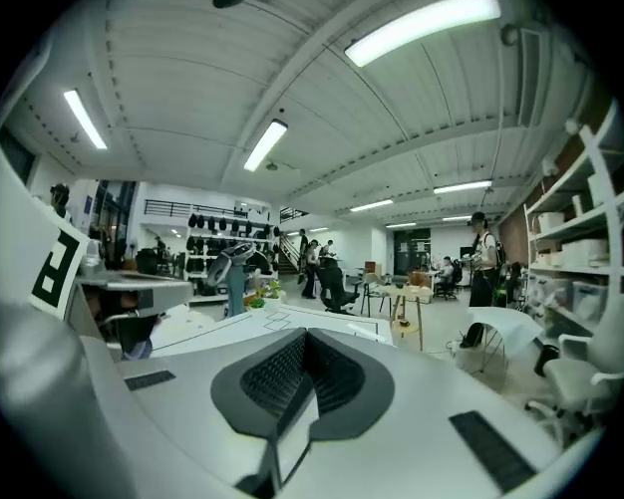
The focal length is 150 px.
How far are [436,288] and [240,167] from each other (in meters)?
5.934

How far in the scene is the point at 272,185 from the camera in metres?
3.661

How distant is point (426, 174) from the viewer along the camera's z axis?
8.530 feet

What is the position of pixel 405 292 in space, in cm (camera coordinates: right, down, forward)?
(99.9, 45.5, 143.4)

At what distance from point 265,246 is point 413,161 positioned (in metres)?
3.641

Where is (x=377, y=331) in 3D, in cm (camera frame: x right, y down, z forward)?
(25.7, 31.9, 52.0)

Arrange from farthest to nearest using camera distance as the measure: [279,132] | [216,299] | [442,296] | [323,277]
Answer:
[442,296] → [216,299] → [323,277] → [279,132]

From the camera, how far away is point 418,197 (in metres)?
3.389

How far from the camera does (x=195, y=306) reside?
2485 mm

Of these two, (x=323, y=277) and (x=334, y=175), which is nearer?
(x=323, y=277)

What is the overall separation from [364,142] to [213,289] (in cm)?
400.0

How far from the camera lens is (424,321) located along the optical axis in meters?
2.208

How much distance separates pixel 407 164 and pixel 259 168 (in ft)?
9.782

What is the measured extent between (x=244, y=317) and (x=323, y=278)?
1.695 m

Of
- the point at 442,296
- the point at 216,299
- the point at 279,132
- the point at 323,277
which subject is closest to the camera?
the point at 279,132

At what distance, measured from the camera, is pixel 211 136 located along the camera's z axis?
5.938 ft

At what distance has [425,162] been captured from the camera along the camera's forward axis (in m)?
2.283

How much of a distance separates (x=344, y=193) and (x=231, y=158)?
2886mm

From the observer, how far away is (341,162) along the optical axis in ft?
8.813

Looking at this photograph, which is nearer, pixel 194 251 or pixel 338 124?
pixel 338 124

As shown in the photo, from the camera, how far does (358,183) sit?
3410 mm

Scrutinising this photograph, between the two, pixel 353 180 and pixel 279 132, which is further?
pixel 353 180

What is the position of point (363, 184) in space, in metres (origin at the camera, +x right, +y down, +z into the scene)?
(1.254, -1.587, 3.433)
